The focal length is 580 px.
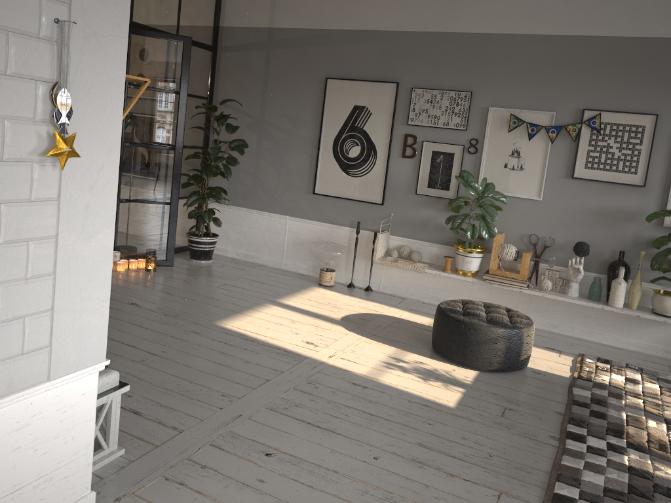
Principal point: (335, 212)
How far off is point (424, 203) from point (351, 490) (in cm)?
356

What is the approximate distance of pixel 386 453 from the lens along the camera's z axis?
2.84 meters

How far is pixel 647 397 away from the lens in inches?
153

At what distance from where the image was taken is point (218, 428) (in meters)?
2.88

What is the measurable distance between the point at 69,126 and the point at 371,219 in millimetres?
4351

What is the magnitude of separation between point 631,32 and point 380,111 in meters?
2.31

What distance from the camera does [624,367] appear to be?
4.42 m

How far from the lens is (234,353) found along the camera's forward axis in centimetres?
387

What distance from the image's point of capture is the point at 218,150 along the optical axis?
5.93 meters

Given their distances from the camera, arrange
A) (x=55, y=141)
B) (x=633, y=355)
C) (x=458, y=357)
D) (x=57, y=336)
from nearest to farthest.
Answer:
(x=55, y=141) < (x=57, y=336) < (x=458, y=357) < (x=633, y=355)

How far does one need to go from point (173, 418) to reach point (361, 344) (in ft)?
5.66

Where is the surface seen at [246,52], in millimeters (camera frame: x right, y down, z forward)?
(-1000, -1793, 6529)

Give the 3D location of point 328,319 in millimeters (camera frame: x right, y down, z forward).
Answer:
(-57, 900, 4826)

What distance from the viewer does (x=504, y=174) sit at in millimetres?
5349

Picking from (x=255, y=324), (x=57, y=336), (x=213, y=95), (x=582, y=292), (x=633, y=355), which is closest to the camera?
(x=57, y=336)

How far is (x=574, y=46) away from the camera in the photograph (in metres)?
5.05

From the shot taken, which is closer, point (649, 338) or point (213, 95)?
point (649, 338)

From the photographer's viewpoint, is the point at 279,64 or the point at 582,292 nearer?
the point at 582,292

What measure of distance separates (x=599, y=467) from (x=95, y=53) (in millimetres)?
2926

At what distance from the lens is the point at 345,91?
236 inches

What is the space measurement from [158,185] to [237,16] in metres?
2.19

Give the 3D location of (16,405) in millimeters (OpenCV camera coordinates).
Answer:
(-1006, 610, 1830)

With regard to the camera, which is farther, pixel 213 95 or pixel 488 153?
pixel 213 95
